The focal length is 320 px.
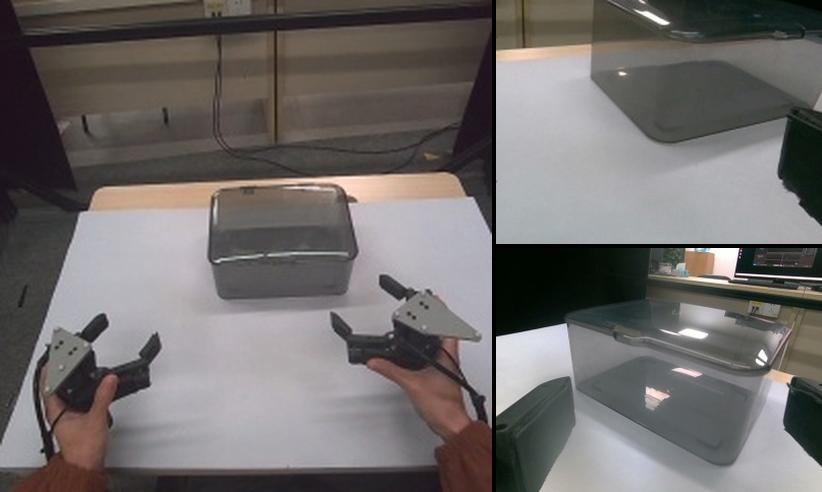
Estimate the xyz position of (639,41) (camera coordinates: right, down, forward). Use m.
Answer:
(-0.017, -0.069, 0.270)

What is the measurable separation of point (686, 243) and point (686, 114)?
11.0 centimetres

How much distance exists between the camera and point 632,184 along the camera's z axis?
0.771 feet

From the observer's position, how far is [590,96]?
33.5 cm

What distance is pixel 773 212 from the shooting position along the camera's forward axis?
0.24 m

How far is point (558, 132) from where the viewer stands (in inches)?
10.70

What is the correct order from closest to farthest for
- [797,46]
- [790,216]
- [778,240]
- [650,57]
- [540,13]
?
[778,240] → [790,216] → [650,57] → [797,46] → [540,13]

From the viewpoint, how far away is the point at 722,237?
0.697 feet

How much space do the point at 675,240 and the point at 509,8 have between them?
1.42 meters

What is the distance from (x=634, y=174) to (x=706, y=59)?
0.10 m

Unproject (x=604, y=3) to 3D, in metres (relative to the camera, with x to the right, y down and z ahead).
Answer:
(-0.054, -0.119, 0.309)

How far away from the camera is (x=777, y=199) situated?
25.4 cm

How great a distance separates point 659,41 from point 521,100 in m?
0.16

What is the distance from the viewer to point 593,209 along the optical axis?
0.21 m

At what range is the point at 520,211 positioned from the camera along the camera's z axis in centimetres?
19.3

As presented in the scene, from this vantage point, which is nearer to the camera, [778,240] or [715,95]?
[778,240]

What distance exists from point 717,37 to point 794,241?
0.15 meters

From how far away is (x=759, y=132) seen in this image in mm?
335

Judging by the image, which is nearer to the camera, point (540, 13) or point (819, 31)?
point (819, 31)

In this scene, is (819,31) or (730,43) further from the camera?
(819,31)

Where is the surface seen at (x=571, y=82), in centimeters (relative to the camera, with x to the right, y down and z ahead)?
(-10.2, -4.6, 35.6)

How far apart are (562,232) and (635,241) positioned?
4.4 cm

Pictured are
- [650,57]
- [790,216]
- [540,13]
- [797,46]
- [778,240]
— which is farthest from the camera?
[540,13]
